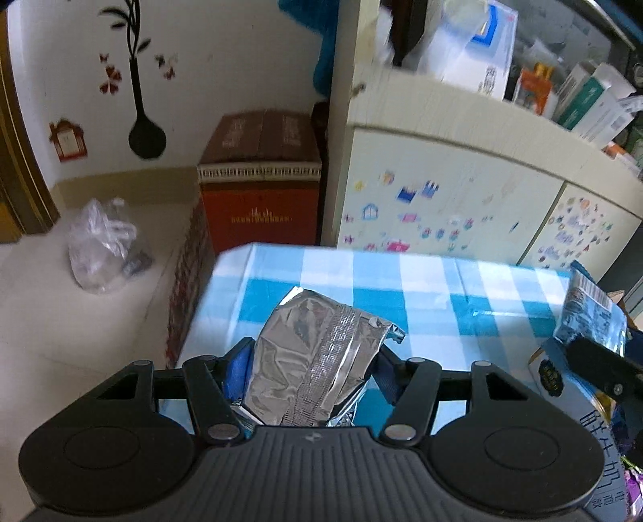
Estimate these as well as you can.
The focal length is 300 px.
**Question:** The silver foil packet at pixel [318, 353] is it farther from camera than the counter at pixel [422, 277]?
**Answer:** Nope.

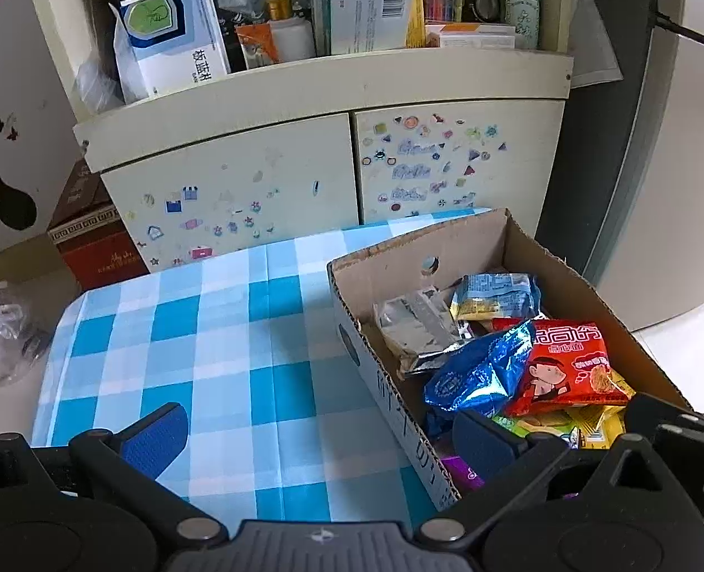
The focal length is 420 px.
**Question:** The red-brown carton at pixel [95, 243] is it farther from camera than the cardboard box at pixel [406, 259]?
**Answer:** Yep.

